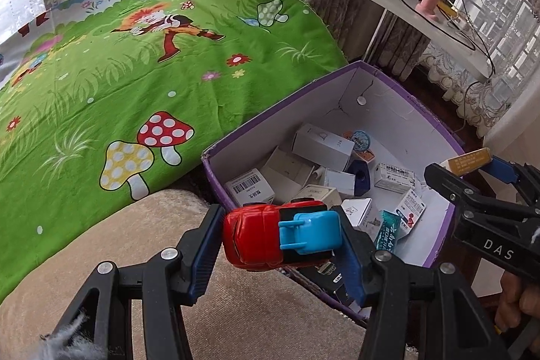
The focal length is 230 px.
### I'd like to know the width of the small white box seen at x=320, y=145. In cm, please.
Just about 5.2 cm.

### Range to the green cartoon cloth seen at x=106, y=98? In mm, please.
About 239 mm from the camera.

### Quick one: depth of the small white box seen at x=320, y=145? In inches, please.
Its depth is about 12.6 in.

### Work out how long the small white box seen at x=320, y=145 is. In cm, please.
Somewhere around 8.3 cm.

